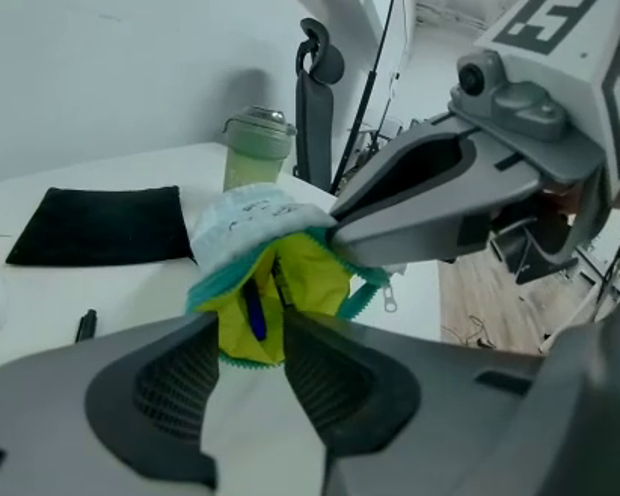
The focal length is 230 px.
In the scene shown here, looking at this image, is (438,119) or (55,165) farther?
(55,165)

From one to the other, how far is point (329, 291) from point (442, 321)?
1.71m

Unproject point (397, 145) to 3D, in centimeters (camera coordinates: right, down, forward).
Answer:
(5.8, -6.2, 13.6)

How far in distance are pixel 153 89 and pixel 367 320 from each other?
60.8cm

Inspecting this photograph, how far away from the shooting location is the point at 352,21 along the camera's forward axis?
39.10 inches

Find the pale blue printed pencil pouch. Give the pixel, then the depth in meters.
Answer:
[254, 220], 0.124 meters

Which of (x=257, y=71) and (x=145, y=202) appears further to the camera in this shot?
(x=257, y=71)

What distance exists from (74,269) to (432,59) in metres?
5.05

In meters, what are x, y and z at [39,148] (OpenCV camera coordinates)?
(-0.484, -0.160, 0.202)

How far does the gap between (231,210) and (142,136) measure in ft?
1.44

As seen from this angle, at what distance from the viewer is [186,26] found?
322mm

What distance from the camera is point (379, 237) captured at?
10.7 centimetres

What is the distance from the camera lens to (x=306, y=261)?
14.9 cm

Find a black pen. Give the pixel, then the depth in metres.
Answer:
(86,324), 0.118 metres

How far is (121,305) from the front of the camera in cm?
15.1

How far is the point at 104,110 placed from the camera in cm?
28.4

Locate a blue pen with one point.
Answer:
(254, 308)

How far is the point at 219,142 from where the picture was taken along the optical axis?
66.8 centimetres

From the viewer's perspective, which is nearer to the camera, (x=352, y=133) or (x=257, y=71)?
(x=257, y=71)

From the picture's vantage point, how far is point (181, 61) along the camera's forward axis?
1.227 feet
